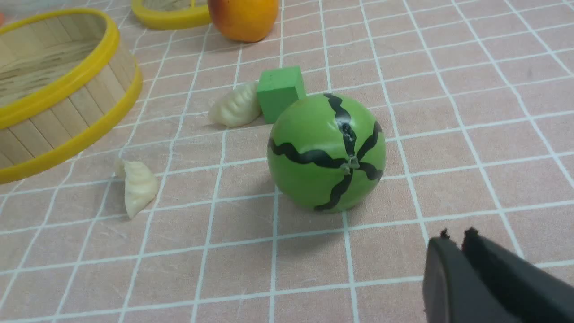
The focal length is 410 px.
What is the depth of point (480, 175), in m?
0.285
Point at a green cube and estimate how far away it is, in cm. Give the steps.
Position in the image: (280, 97)
Opposite edges: (258, 99), (304, 89)
Span in the image = sqrt((304 - 258)**2 + (99 - 89)**2) = 47 px
True span ~ 4.2 cm
Distance from the camera = focal length * true span / span in the image = 410 * 4.2 / 47 = 36.6 cm
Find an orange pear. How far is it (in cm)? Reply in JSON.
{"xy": [244, 18], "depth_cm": 45.6}
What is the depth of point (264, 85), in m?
0.356
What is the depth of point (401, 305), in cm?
23.3
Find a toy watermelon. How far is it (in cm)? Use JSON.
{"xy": [326, 153], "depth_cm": 23.3}
